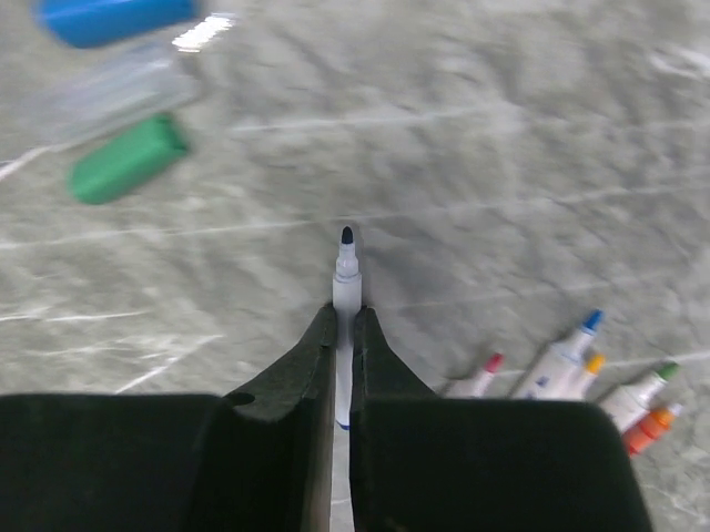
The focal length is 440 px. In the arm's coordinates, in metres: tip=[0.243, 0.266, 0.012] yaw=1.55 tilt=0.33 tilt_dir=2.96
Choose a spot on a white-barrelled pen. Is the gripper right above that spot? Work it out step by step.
White-barrelled pen: pixel (346, 277)
Spot straight below the gripper: (347, 314)
Gap right in the image ≈ 0.001 m
Gap up in the image ≈ 0.018 m
Image right, in the arm's axes = (cos(yaw), sin(yaw)) = (cos(1.55), sin(1.55)) = (0.021, 1.000)
Image up, in the arm's axes = (-sin(yaw), cos(yaw)) = (-1.000, 0.021)
Move = gap right × image right + gap up × image up = 0.001 × (0.021, 1.000) + 0.018 × (-1.000, 0.021) = (-0.018, 0.001) m
Goal = tip + move = (0.243, 0.266) + (-0.018, 0.001) = (0.225, 0.267) m
Length of the move = √((-0.018)² + 0.001²) = 0.018 m
Lined up (within 0.02 m)? 0.018 < 0.02, so yes
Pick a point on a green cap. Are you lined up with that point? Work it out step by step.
Green cap: pixel (144, 150)
Spot straight below the gripper: (347, 314)
Gap right in the image ≈ -0.048 m
Gap up in the image ≈ 0.062 m
Image right, in the arm's axes = (cos(yaw), sin(yaw)) = (cos(1.55), sin(1.55)) = (0.021, 1.000)
Image up, in the arm's axes = (-sin(yaw), cos(yaw)) = (-1.000, 0.021)
Move = gap right × image right + gap up × image up = -0.048 × (0.021, 1.000) + 0.062 × (-1.000, 0.021) = (-0.063, -0.047) m
Goal = tip + move = (0.243, 0.266) + (-0.063, -0.047) = (0.180, 0.219) m
Length of the move = √((-0.063)² + (-0.047)²) = 0.079 m
Lined up (within 0.02 m)? 0.079 ≥ 0.02, so no
